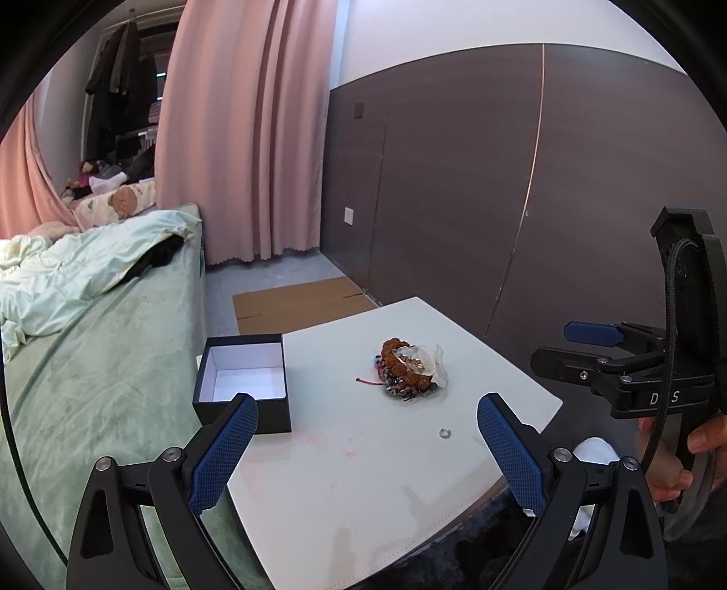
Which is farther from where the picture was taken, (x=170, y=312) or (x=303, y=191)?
(x=303, y=191)

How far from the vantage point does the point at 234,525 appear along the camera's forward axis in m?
0.189

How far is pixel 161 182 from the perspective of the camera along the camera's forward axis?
3.698 ft

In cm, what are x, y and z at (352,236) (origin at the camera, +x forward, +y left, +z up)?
(149.2, 7.0, 43.6)

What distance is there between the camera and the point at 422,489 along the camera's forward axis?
240 mm

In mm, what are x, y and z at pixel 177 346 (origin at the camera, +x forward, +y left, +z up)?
(380, 306, -51)

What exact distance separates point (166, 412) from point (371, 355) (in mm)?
304

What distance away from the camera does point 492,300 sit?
79.9 cm

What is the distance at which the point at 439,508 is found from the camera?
220mm

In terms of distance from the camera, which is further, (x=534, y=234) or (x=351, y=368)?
(x=534, y=234)

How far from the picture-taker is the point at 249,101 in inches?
43.08

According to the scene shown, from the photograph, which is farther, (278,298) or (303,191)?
(303,191)

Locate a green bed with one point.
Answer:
(91, 363)

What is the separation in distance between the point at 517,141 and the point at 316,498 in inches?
34.33

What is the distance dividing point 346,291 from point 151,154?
1582 mm

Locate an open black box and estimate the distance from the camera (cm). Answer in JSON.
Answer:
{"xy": [246, 379], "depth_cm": 34.2}

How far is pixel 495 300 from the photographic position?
31.08 inches

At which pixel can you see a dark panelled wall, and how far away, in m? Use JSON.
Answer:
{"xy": [455, 182], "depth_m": 0.816}

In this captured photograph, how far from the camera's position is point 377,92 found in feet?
3.300

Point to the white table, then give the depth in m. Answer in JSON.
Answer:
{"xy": [364, 490], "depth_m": 0.237}

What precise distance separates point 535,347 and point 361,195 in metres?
1.079

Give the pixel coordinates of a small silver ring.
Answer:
[444, 434]
